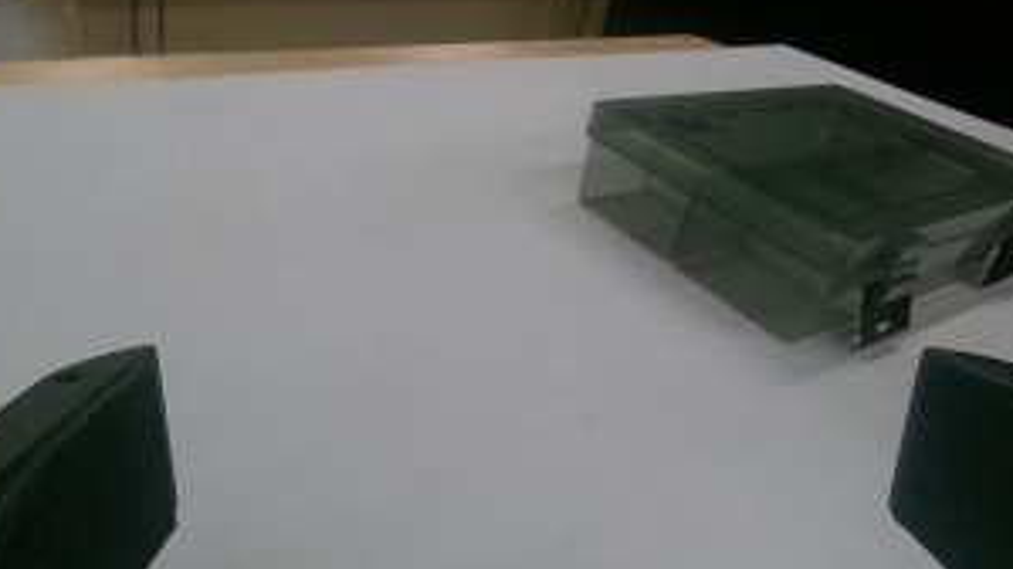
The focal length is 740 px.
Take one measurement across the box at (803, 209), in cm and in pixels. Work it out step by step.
Actual size: about 20.8 cm
Endpoints: (588, 125), (995, 284)
Size in pixels = sqrt((995 - 588)^2 + (284 - 125)^2) = 437 px
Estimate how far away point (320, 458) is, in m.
0.196
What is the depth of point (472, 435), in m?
0.212
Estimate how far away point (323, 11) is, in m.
1.596
